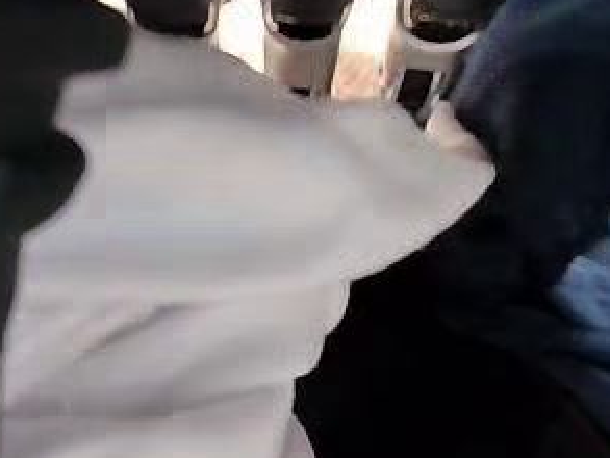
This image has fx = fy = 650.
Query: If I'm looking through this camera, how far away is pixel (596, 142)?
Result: 18 centimetres
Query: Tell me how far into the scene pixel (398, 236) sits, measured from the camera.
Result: 12 centimetres
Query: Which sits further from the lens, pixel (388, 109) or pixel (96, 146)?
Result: pixel (388, 109)
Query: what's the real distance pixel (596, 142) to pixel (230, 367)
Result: 12 centimetres
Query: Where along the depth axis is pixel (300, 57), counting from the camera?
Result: 12 centimetres
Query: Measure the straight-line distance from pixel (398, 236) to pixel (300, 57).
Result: 4 centimetres
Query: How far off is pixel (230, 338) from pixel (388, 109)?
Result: 5 centimetres
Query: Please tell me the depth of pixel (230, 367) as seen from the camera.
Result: 11 centimetres
